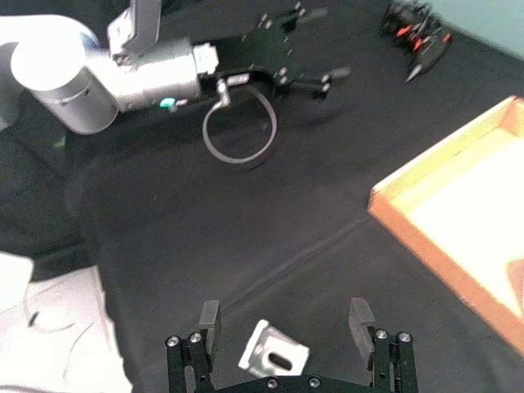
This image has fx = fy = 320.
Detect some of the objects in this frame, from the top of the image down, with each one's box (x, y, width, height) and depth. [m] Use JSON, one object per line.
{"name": "black and orange tool", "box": [381, 0, 71, 83], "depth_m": 0.454}
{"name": "wooden box", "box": [368, 97, 156, 258], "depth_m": 0.324}
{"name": "white cloth", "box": [0, 266, 132, 127], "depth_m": 1.013}
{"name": "silver metal bracket", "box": [238, 319, 71, 58], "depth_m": 0.261}

